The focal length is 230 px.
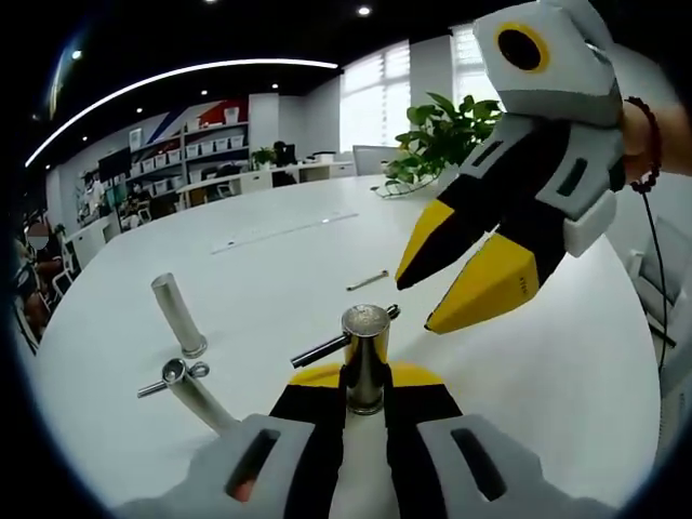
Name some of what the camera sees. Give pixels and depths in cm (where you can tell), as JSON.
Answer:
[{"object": "loose cotter pin", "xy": [368, 281], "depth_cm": 23.2}, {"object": "inserted cotter pin", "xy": [165, 378]}]

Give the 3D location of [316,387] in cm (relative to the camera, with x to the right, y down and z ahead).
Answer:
(-1.7, 4.9, 7.9)

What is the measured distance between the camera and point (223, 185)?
3405mm

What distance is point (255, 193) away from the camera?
2.694ft

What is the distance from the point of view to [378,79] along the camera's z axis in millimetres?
2818

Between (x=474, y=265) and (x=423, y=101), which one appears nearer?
(x=474, y=265)

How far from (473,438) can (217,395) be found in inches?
5.69

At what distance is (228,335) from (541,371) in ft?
0.809

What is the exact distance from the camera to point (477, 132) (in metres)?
0.530

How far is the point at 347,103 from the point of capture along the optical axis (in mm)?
3562

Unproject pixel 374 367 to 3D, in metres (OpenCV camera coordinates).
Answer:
(0.007, 0.046, 0.095)

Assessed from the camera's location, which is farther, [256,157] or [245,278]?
[256,157]

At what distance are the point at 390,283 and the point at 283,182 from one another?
13.274 ft

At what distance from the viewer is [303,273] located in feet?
0.830

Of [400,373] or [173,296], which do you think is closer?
[400,373]

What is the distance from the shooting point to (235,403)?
0.106 meters

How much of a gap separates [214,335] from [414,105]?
3201 mm

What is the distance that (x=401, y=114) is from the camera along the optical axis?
2.738 m
